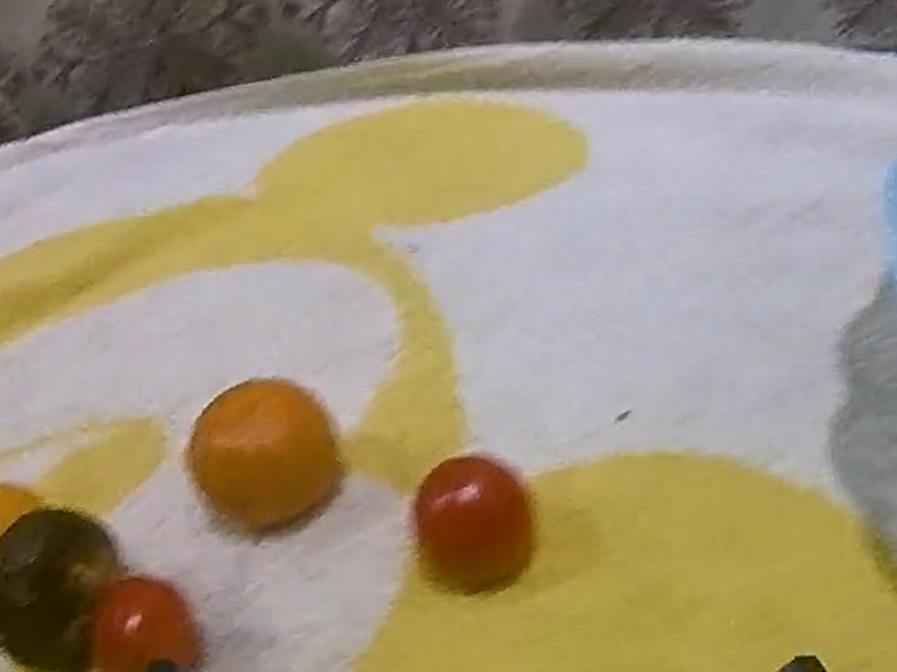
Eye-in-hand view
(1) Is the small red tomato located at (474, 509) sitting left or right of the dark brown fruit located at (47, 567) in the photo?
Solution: right
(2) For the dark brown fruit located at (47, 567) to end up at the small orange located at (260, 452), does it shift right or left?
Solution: right
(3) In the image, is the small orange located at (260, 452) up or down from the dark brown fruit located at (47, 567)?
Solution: up
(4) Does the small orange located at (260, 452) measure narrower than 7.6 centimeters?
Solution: yes
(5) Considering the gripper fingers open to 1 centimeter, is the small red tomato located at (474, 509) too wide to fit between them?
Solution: yes
